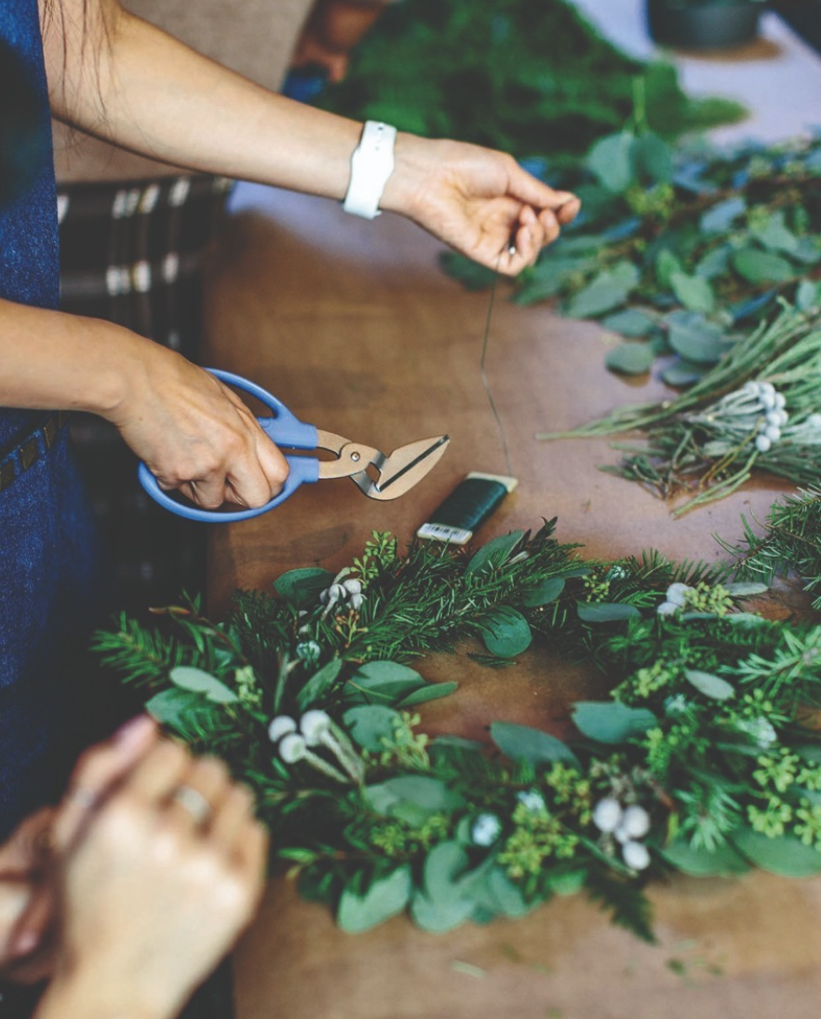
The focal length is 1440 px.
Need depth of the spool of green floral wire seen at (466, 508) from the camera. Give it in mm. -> 891 mm.
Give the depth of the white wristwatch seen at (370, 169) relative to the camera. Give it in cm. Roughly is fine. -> 99 cm.
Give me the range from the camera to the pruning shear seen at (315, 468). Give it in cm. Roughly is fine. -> 87 cm.
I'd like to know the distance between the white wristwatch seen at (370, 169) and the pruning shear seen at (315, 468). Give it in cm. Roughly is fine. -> 25 cm.
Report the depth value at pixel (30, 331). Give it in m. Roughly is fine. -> 0.76 m.
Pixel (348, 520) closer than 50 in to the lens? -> Yes.
